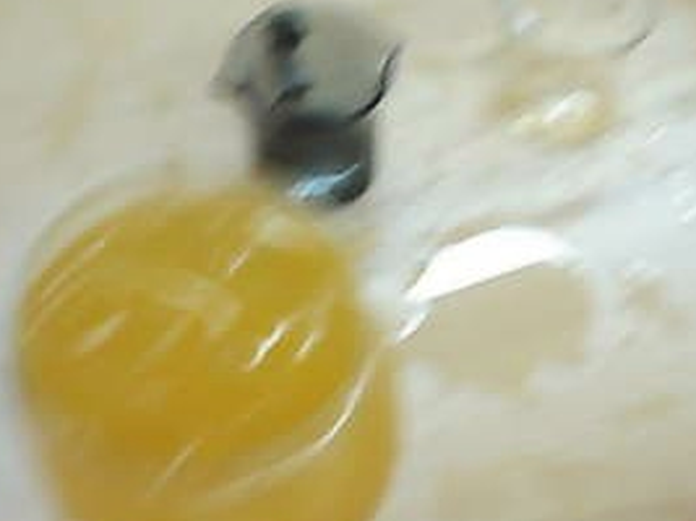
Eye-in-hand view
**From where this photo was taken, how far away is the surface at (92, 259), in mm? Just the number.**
229

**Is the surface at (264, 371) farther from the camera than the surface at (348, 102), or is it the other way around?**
surface at (348, 102)

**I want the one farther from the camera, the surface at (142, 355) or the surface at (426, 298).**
surface at (426, 298)

